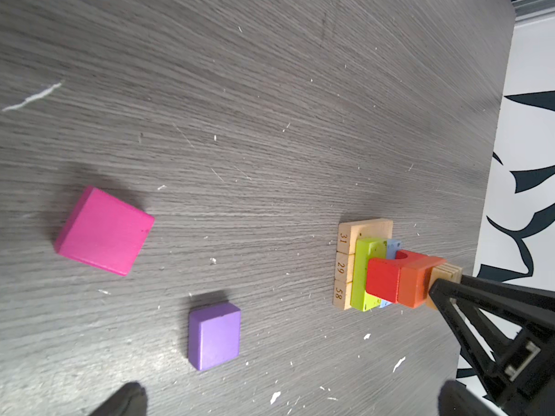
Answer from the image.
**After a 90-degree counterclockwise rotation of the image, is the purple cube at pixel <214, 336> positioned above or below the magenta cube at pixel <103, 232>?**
Above.

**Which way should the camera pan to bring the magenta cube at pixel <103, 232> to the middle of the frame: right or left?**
Left.

